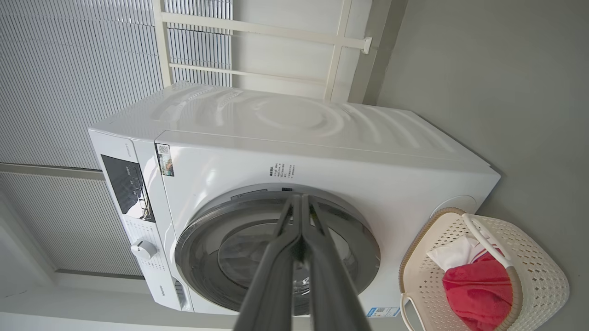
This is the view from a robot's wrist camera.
Input: What's the z-distance of pixel (140, 244) from the camera?
Output: I'd say 520 mm.
Input: Compute the depth of pixel (386, 58) in camera coordinates.
Output: Pixel (386, 58) sits about 1016 mm away.
Input: In this picture, how far from the camera is pixel (254, 73)?
Output: Approximately 1019 mm.
Input: Estimate how far from the lens pixel (473, 123) is.
Output: That's 546 mm.
Input: What depth does the camera see pixel (45, 81) at?
Output: Its depth is about 1045 mm.
Input: Pixel (258, 126) — depth?
Output: Roughly 510 mm from the viewpoint.
Input: How far does the camera sit from pixel (157, 203)?
Output: 462 mm, roughly.
